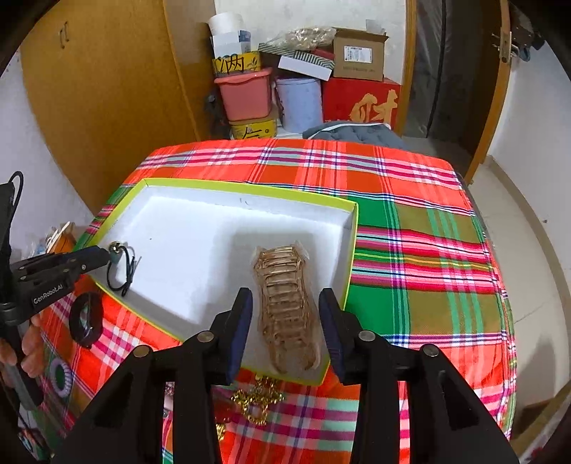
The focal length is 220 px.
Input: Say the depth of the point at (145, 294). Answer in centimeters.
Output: 18.0 cm.
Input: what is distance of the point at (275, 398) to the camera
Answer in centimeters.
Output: 12.4 cm.
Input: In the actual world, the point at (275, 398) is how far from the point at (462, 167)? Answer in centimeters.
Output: 175.7 cm.
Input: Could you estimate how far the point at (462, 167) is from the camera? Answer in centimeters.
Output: 113.2 cm.
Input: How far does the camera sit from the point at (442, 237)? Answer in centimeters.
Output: 19.3 cm.
